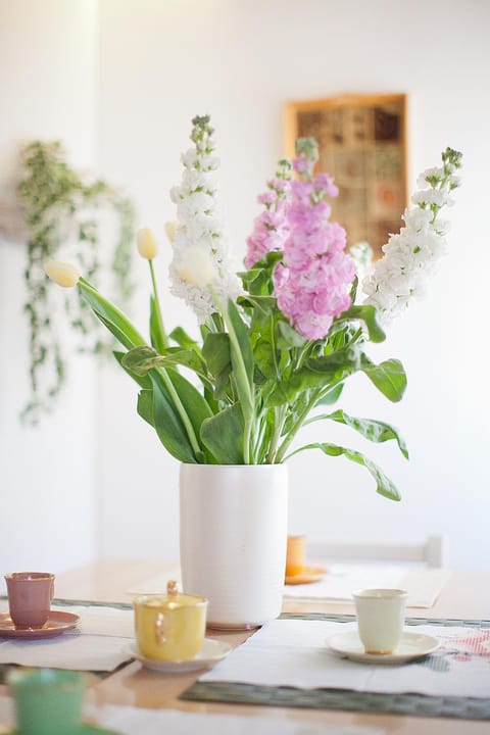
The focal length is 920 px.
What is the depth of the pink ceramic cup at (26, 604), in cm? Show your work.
Opposite edges: (29, 571), (29, 629)
Real span ≈ 6.6 cm
Span in pixels = 629 - 571 = 58 px
Distance from the camera = focal length * real span / span in pixels = 920 * 6.6 / 58 = 104.7 cm
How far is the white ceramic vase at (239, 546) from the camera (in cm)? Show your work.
Opposite edges: (233, 466), (233, 628)
Real span ≈ 19.1 cm
Span in pixels = 628 - 466 = 162 px
Distance from the camera = focal length * real span / span in pixels = 920 * 19.1 / 162 = 108.5 cm
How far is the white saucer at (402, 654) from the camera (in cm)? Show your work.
Opposite edges: (327, 646), (439, 646)
Real span ≈ 11.3 cm
Span in pixels = 439 - 327 = 112 px
Distance from the camera = focal length * real span / span in pixels = 920 * 11.3 / 112 = 92.8 cm
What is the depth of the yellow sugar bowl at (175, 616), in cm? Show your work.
Opposite edges: (170, 580), (170, 662)
Real span ≈ 7.7 cm
Span in pixels = 662 - 580 = 82 px
Distance from the camera = focal length * real span / span in pixels = 920 * 7.7 / 82 = 86.4 cm
